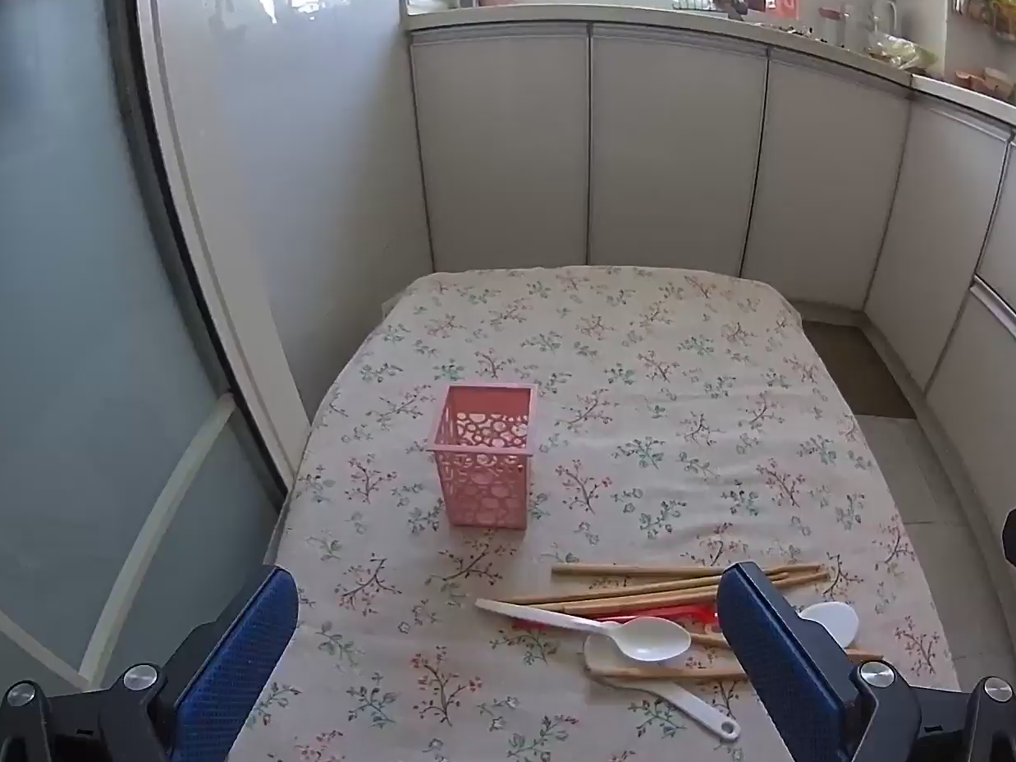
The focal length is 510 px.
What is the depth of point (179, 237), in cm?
28.4
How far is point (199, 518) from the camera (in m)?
0.337
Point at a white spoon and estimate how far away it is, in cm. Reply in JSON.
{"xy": [645, 636], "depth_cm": 34.2}
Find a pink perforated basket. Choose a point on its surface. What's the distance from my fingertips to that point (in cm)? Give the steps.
Where the fingertips would meet: pixel (508, 554), depth ≈ 13.1 cm
Pink perforated basket: pixel (476, 484), depth ≈ 38.9 cm
Forward = object depth - fingertip depth = 38.9 - 13.1 = 25.8 cm
Right of the fingertips ≈ -2.5 cm
Down from the fingertips ≈ 1.3 cm
Distance = √(forward² + right² + down²) = √(25.8² + (-2.5)² + 1.3²) = 26.0 cm
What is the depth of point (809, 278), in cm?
112.8
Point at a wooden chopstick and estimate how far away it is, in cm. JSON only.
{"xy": [577, 566], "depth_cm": 39.3}
